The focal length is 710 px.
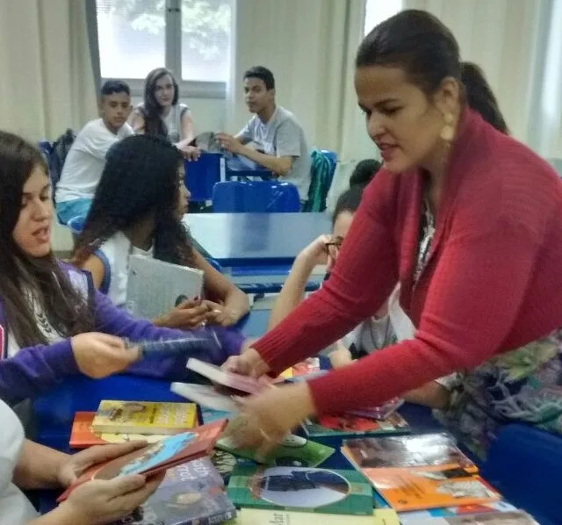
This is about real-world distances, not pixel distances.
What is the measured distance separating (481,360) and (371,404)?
0.17m

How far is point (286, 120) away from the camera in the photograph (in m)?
4.69

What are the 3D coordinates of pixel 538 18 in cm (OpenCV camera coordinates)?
(184, -174, 505)

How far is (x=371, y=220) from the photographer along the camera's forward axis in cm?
129

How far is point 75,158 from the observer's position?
4.09 meters

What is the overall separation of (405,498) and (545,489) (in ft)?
0.85

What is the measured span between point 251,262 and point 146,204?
444 mm

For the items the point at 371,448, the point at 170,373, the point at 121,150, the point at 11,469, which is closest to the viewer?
the point at 11,469

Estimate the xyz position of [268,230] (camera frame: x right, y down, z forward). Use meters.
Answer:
(-0.05, -0.13, 2.77)

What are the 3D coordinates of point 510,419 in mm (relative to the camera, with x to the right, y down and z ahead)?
(386, 264, 1190)

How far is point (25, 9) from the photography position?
4.60 meters

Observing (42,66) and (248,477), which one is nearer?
(248,477)

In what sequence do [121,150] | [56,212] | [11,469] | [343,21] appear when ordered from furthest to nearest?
[343,21]
[56,212]
[121,150]
[11,469]

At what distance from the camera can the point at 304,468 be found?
109cm

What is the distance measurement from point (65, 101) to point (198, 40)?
43.5 inches

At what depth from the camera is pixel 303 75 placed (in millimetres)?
5281

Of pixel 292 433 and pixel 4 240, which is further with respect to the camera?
pixel 4 240

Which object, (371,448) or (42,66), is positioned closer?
(371,448)

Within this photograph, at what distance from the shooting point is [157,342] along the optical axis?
127 centimetres

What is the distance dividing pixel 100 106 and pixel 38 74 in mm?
510

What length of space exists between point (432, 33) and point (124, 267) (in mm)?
1226

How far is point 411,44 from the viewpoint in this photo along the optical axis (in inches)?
40.1

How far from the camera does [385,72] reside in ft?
3.35
